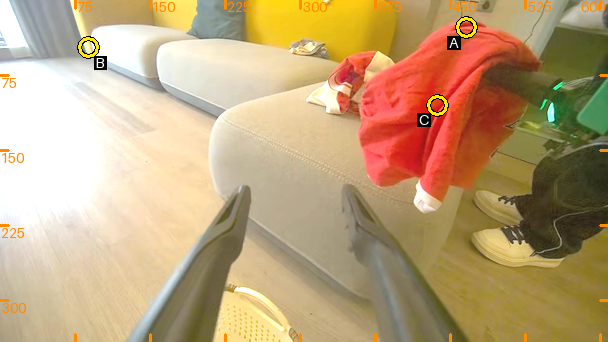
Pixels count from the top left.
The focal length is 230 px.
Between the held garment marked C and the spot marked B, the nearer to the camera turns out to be the held garment marked C.
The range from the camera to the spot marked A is 7 in.
